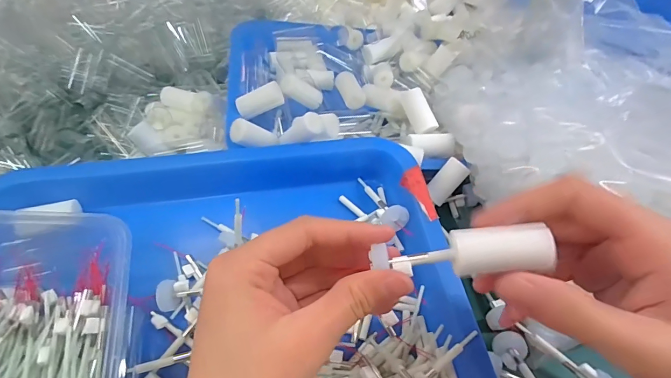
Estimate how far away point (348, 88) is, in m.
0.367
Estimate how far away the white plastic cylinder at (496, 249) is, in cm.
16.8
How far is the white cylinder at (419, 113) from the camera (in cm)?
34.9
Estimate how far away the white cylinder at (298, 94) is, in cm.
36.1
